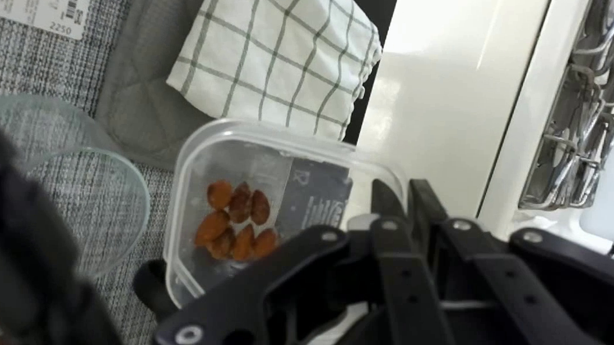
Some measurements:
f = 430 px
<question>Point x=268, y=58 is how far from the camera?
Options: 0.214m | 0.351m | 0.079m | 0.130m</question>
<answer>0.351m</answer>
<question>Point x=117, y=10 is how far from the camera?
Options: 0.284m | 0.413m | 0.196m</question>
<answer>0.284m</answer>
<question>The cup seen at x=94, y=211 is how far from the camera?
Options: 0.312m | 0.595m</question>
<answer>0.312m</answer>
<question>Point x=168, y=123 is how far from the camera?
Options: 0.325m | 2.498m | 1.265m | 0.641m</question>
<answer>0.325m</answer>
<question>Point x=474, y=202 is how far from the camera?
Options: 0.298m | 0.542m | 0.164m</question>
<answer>0.542m</answer>
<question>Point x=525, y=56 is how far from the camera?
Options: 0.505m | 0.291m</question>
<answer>0.505m</answer>
